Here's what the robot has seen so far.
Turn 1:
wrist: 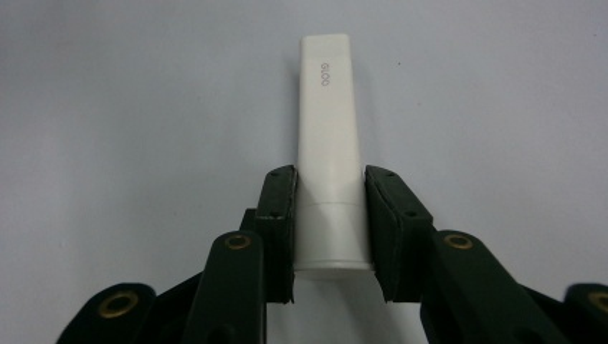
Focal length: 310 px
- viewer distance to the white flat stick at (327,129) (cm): 9
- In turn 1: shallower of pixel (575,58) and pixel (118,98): pixel (118,98)
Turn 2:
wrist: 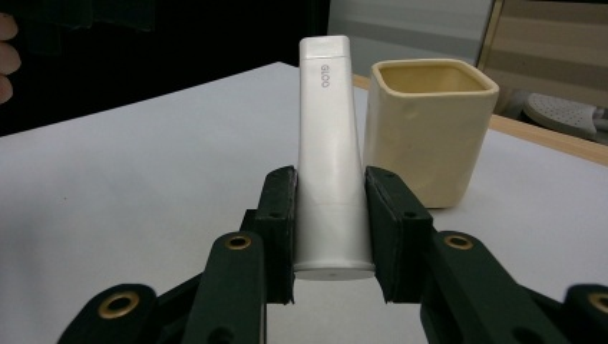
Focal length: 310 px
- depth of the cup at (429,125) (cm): 22
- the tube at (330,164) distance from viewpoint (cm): 9
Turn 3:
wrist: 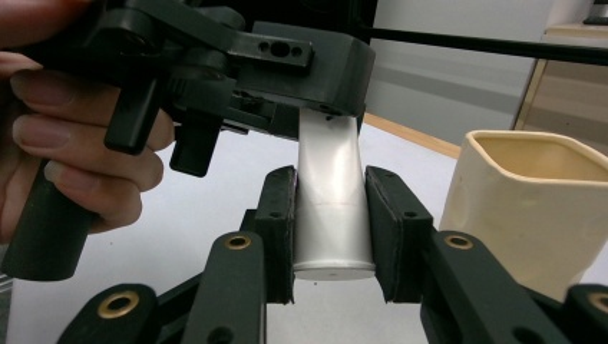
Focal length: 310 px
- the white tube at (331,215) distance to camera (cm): 8
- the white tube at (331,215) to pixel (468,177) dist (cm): 19
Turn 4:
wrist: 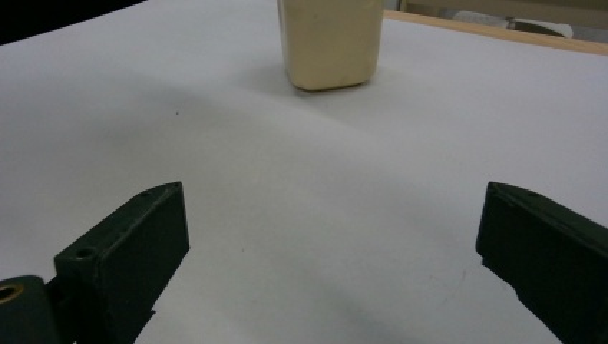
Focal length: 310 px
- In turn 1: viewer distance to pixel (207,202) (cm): 11
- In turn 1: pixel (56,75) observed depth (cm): 13
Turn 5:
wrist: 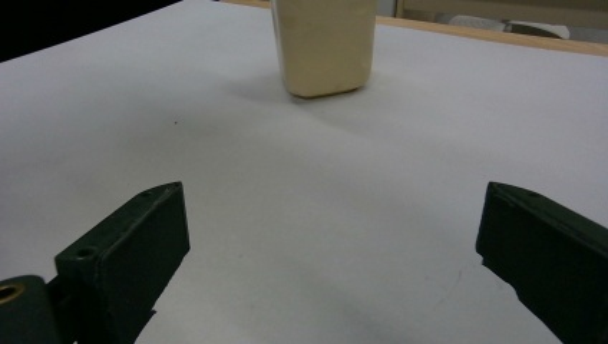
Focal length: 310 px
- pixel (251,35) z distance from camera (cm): 44
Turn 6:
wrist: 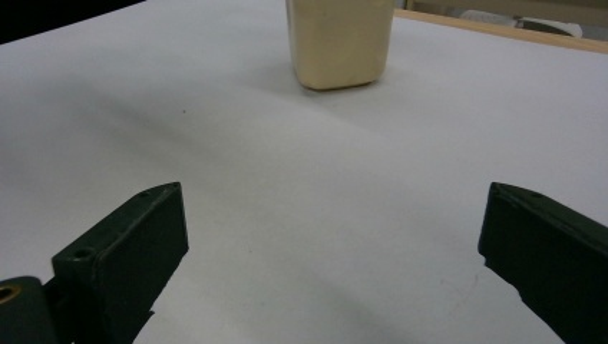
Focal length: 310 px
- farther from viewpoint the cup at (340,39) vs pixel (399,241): cup at (340,39)
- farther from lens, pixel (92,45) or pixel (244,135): pixel (92,45)
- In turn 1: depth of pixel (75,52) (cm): 14
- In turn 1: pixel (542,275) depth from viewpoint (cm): 11
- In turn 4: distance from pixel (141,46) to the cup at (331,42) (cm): 28
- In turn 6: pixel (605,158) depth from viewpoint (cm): 21
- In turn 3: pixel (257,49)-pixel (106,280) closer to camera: pixel (257,49)
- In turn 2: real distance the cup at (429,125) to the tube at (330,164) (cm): 16
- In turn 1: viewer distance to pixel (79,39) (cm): 14
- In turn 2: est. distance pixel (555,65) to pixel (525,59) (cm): 10
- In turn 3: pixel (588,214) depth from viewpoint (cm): 18
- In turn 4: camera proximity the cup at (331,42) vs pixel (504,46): cup at (331,42)
